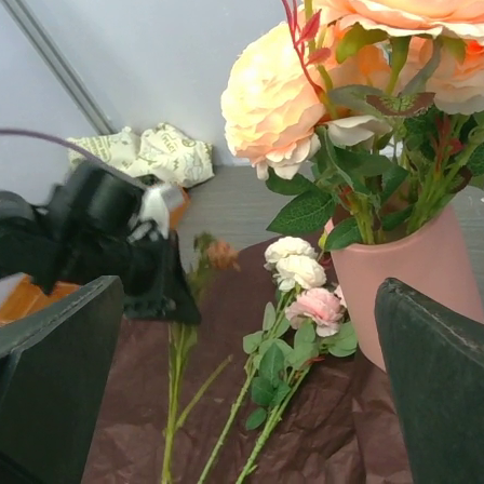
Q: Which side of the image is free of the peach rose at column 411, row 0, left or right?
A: left
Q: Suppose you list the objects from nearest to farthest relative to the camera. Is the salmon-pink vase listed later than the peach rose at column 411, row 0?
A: yes
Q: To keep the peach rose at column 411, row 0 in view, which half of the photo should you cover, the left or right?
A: left
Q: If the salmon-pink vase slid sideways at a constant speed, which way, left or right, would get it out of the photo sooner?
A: right
